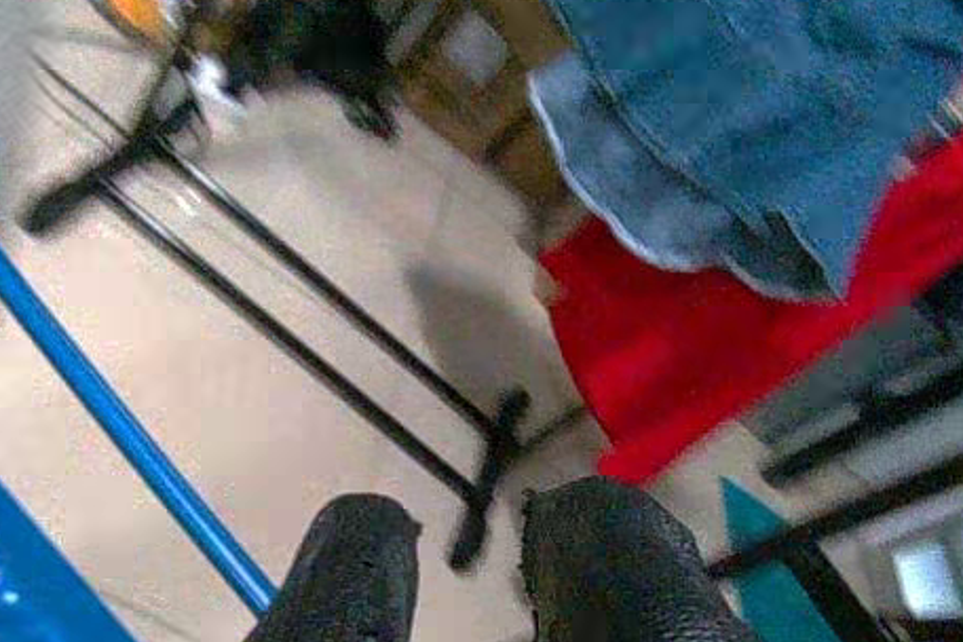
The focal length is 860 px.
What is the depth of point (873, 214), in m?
0.69
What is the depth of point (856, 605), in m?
0.64
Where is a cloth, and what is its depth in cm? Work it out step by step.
Position in the image: (729, 112)
Opposite edges: (541, 116), (930, 116)
Size in the image = 930 - 541 = 389 px
Actual size: about 35.2 cm
Depth = focal length * actual size / size in the image = 860 * 35.2 / 389 = 77.8 cm
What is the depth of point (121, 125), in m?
1.07
